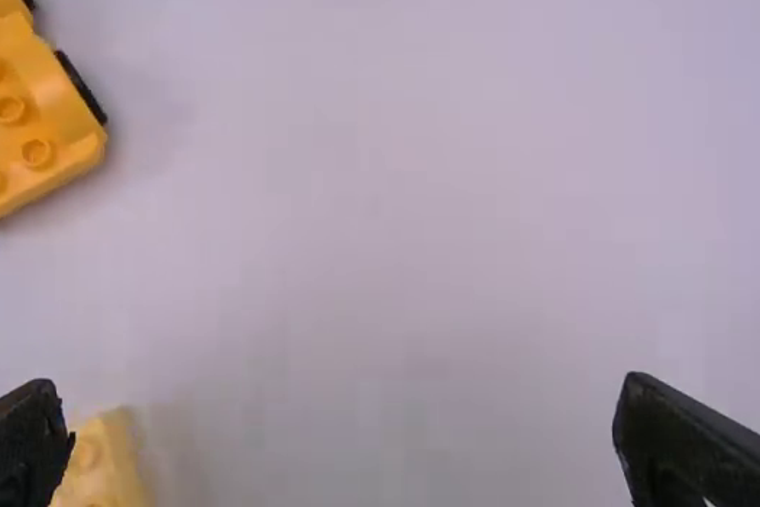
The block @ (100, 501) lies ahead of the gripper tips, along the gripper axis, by 1.1 inches.
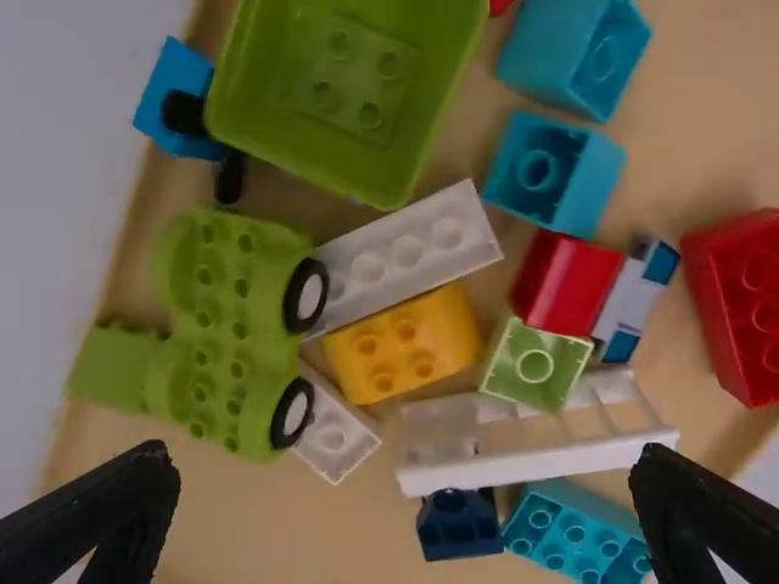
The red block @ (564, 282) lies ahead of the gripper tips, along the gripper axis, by 3.0 inches.
